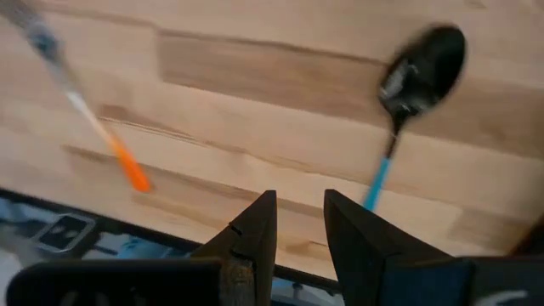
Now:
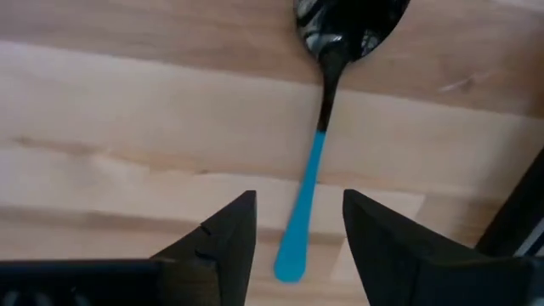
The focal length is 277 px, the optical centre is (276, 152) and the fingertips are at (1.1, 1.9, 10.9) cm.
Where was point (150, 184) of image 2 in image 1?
[275, 175]
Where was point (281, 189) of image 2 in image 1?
[356, 189]
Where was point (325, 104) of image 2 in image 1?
[393, 140]
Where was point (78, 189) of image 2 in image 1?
[232, 173]
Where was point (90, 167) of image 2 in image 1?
[242, 161]
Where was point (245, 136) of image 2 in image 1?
[337, 153]
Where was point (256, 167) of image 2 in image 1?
[341, 173]
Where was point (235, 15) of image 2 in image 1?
[340, 86]
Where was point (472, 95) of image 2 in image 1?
[504, 144]
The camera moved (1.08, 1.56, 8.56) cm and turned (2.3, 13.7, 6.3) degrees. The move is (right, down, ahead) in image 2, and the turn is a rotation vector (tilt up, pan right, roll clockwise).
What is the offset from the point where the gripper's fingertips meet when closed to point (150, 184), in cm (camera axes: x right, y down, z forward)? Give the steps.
Match in image 1: (275, 175)
Lens distortion: small
Corrected for the turn = (275, 175) rotated by (-2.3, -13.7, -6.3) degrees = (211, 191)
Disparity in x = 211 - 150 = 61 px
Pixels from centre = 211 - 276 = -65 px
Depth = (focal length * move right - pixels from centre * move ahead) / disparity = (277 * 1.08 - (-65) * 8.56) / 61 = (299.16 - (-556.4)) / 61 = 855.56 / 61 = 14.0 cm
Right of the camera = (x - centre x) * depth / focal length = (150 - 276) * 14.0 / 277 = -6.4 cm
Down from the camera = (y - centre y) * depth / focal length = (184 - 152) * 14.0 / 277 = 1.6 cm
Offset = (right, down, depth) - fingertips = (-6.4, 1.6, 14.0) - (1.1, 1.9, 10.9) = (-7.5, -0.3, 3.1) cm
If I closed now, would that point be between the fingertips? no
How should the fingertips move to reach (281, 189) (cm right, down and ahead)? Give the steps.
Match in image 1: (356, 189)
Lens distortion: small
Corrected for the turn = (356, 189) rotated by (-2.3, -13.7, -6.3) degrees = (292, 194)
Disparity in x = 292 - 281 = 11 px
Pixels from centre = 292 - 276 = 16 px
Depth = (focal length * move right - pixels from centre * move ahead) / disparity = (277 * 1.08 - 16 * 8.56) / 11 = (299.16 - 136.96) / 11 = 162.2 / 11 = 14.7 cm
Right of the camera = (x - centre x) * depth / focal length = (281 - 276) * 14.7 / 277 = 0.3 cm
Down from the camera = (y - centre y) * depth / focal length = (189 - 152) * 14.7 / 277 = 2.0 cm
Offset = (right, down, depth) - fingertips = (0.3, 2.0, 14.7) - (1.1, 1.9, 10.9) = (-0.8, 0.1, 3.8) cm
If I closed now, would that point be between the fingertips? no
